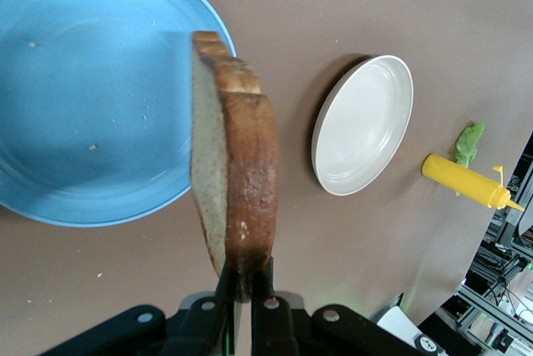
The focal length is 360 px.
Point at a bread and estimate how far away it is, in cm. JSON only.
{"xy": [233, 128], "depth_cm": 12.2}
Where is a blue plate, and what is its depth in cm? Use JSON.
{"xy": [82, 36], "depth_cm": 24.2}
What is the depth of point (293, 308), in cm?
12.2
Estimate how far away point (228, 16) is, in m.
0.312
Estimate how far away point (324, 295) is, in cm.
65.2
